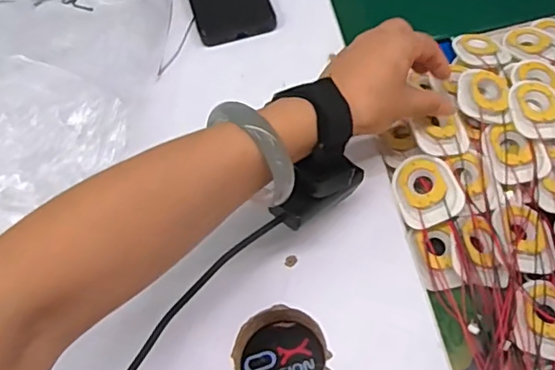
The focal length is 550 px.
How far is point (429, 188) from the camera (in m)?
0.432
